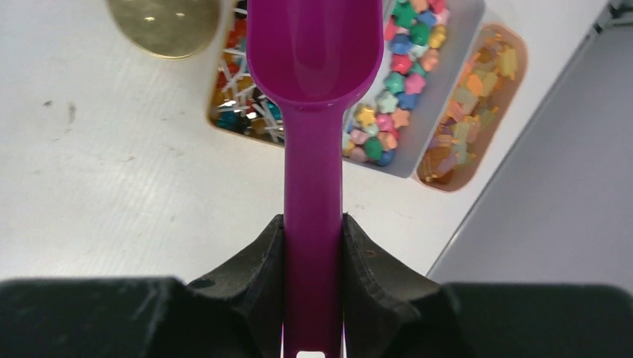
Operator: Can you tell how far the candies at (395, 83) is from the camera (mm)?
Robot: I'd estimate 344 millimetres.
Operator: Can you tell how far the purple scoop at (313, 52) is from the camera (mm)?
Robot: I'd estimate 127 millimetres.
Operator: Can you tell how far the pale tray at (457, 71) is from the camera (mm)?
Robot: I'd estimate 313 millimetres.
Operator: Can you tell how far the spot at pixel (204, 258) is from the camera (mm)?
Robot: I'd estimate 355 millimetres.
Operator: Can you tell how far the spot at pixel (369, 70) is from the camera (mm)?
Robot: I'd estimate 126 millimetres.
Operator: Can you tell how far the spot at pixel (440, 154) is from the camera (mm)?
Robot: I'd estimate 380 millimetres.
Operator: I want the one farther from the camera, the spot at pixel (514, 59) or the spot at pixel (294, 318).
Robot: The spot at pixel (514, 59) is more distant.
